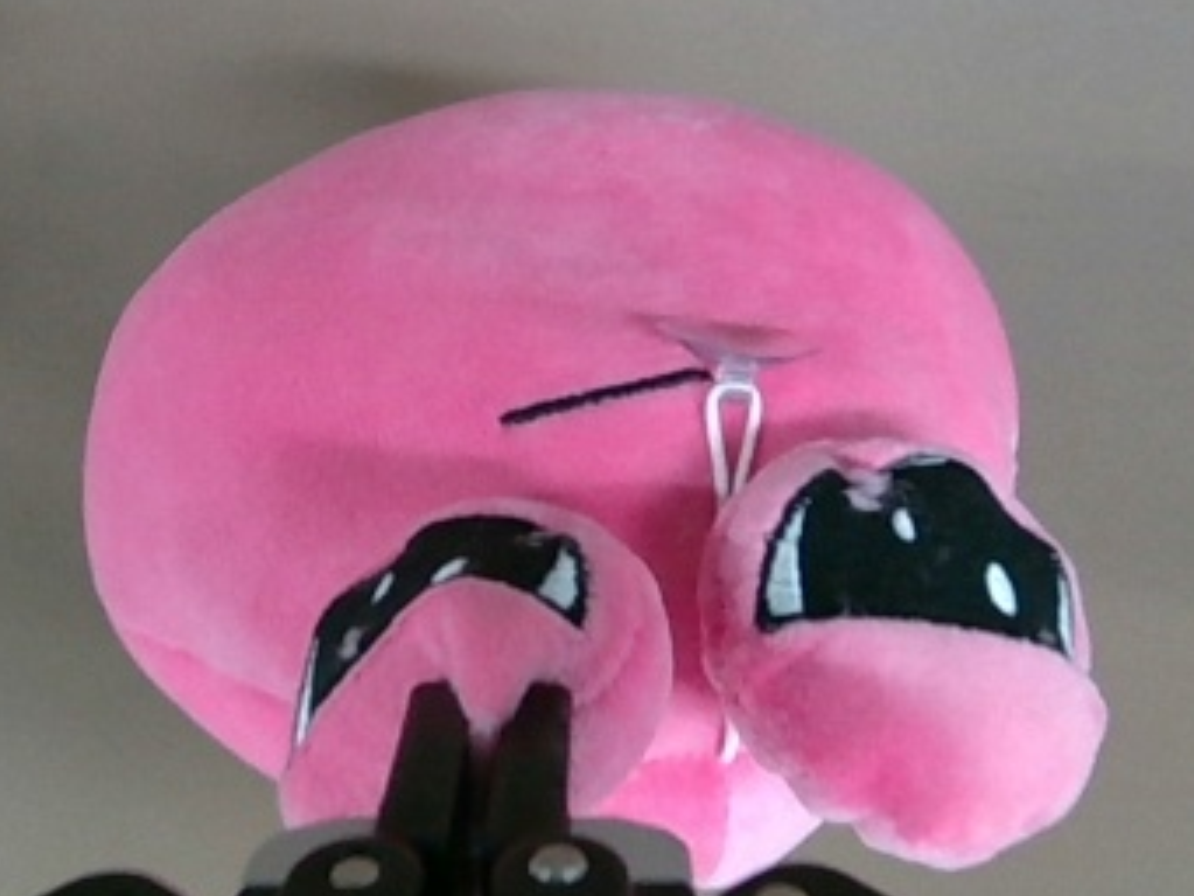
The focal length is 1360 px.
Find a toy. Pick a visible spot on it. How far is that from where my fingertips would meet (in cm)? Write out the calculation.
Where the fingertips would meet: pixel (489, 757), depth ≈ 16.4 cm
Toy: pixel (607, 397), depth ≈ 23.3 cm
Forward = object depth − fingertip depth = 23.3 − 16.4 = 6.9 cm
Right of the fingertips ≈ 1.6 cm
Down from the fingertips ≈ -3.7 cm
Straight-line distance = √(forward² + right² + down²) = √(6.9² + 1.6² + (-3.7)²) = 8.0 cm
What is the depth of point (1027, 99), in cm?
49.9
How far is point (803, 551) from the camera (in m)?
0.193
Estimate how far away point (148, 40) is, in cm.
50.4
